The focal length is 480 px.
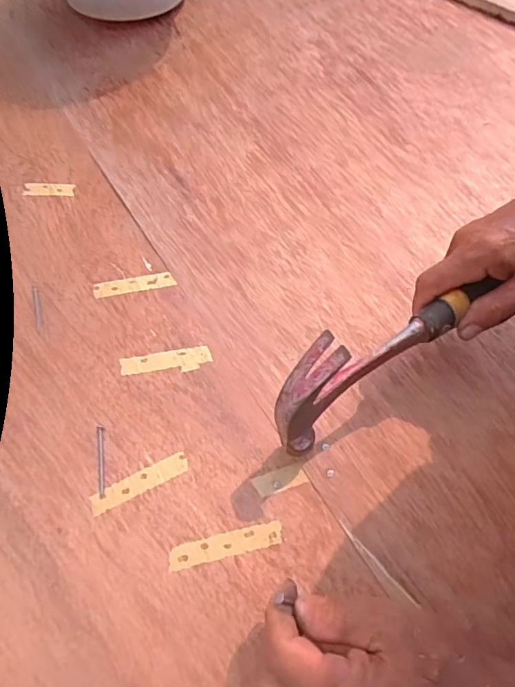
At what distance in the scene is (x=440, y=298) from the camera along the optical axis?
339 mm

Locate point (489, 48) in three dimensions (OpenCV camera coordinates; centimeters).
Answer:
(29.2, -37.2, 60.1)

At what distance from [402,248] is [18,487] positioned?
15.36 inches

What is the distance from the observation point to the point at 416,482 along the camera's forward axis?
35.9 centimetres

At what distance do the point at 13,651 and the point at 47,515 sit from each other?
84 mm

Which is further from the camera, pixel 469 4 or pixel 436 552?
pixel 469 4

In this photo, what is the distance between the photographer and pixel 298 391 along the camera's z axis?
291 mm

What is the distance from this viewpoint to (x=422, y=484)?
35.9 centimetres

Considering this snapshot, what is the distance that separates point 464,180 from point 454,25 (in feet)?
0.89

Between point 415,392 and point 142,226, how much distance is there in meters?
0.30

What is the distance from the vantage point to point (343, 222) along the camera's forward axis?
471mm

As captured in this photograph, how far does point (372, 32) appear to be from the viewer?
0.61m

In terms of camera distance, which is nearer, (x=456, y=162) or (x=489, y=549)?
(x=489, y=549)

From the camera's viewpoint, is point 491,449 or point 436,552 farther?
point 491,449

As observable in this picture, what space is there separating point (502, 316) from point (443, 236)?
0.17 m

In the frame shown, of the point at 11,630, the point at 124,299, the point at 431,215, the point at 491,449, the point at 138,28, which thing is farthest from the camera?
the point at 138,28

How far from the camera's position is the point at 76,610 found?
12.65 inches

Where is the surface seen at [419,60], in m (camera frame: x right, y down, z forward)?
(0.199, -0.348, 0.586)

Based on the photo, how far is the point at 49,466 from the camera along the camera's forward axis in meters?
0.37

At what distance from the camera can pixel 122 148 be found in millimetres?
518

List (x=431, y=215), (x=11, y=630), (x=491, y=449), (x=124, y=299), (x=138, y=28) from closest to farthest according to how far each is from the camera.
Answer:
1. (x=11, y=630)
2. (x=491, y=449)
3. (x=124, y=299)
4. (x=431, y=215)
5. (x=138, y=28)

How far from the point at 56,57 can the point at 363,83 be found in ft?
1.21

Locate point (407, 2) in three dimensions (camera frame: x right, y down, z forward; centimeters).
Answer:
(20.4, -46.3, 64.6)
